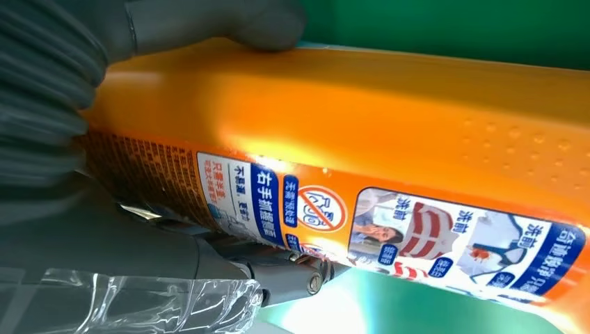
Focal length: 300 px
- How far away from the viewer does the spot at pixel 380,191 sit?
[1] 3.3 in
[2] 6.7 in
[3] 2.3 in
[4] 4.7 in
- 1
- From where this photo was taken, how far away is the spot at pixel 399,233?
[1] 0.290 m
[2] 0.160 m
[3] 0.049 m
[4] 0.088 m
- 4
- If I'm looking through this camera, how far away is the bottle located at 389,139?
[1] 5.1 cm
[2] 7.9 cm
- 2
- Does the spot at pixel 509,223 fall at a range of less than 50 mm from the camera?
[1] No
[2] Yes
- 1
